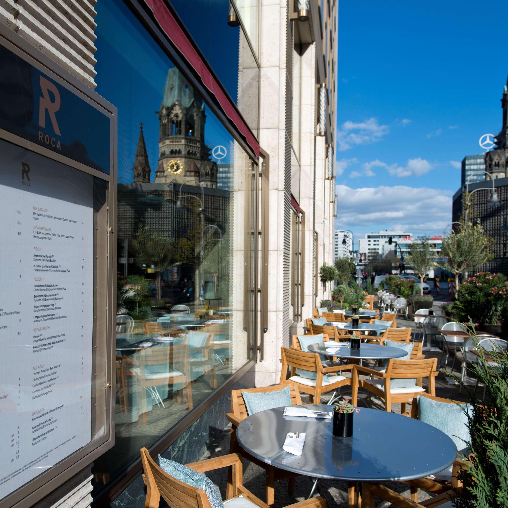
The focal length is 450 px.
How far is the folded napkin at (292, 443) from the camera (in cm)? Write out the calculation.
Endpoints: (302, 432), (296, 455)
True size ≈ 14.9 cm
Apparent size = √((302 − 296)² + (455 − 432)²) = 24 px
Distance = focal length × true size ÷ apparent size = 450 × 14.9 ÷ 24 = 279.4 cm
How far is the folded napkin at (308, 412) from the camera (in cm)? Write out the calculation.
Endpoints: (284, 410), (332, 414)
True size ≈ 37.7 cm
Apparent size = √((332 − 284)² + (414 − 410)²) = 48 px
Distance = focal length × true size ÷ apparent size = 450 × 37.7 ÷ 48 = 353.4 cm
